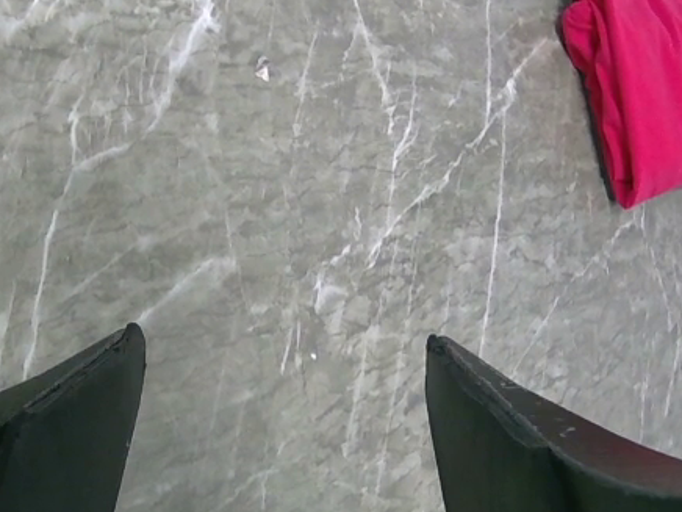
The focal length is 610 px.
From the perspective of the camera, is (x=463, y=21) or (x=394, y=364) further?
(x=463, y=21)

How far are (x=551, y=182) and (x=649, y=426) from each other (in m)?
0.25

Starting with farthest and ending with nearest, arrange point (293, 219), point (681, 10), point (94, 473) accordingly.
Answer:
point (681, 10) > point (293, 219) > point (94, 473)

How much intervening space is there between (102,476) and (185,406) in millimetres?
173

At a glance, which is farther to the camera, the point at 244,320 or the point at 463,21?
the point at 463,21

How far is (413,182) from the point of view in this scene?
40.7 cm

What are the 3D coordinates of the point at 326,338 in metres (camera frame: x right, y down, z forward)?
(-0.009, 0.047, 0.345)

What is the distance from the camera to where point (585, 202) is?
1.778 feet

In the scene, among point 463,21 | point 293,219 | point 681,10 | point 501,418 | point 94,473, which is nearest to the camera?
point 501,418

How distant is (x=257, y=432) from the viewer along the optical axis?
0.31 meters

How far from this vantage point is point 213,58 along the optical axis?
0.32 metres

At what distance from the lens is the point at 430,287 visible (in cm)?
40.3

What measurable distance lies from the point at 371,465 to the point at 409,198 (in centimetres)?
16.8

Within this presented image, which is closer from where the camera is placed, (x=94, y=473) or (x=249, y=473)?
(x=94, y=473)

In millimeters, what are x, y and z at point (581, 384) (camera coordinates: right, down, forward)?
(193, 104, 500)

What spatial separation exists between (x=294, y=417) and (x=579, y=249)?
0.32 meters

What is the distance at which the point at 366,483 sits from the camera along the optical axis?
1.145 feet

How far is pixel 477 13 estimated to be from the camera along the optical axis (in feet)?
1.57

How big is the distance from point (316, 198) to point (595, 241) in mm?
302

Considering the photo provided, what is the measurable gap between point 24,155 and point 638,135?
1.532 ft

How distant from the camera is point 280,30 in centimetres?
35.4

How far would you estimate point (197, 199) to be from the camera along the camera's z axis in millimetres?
306

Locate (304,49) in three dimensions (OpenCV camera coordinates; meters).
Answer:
(-0.022, -0.122, 0.363)
